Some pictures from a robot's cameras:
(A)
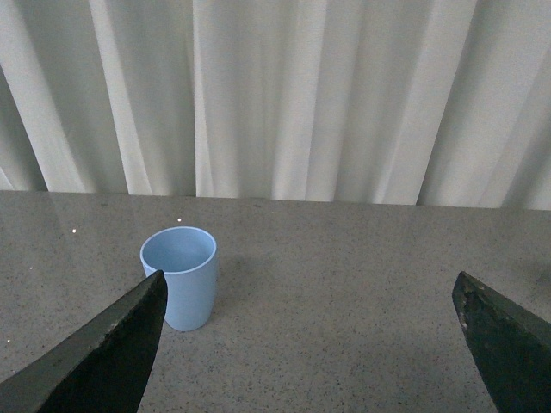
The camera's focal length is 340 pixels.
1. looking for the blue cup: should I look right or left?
Left.
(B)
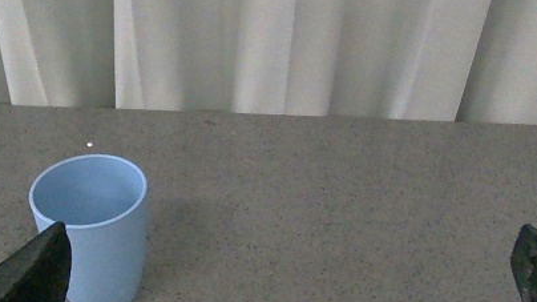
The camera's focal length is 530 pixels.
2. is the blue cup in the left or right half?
Left.
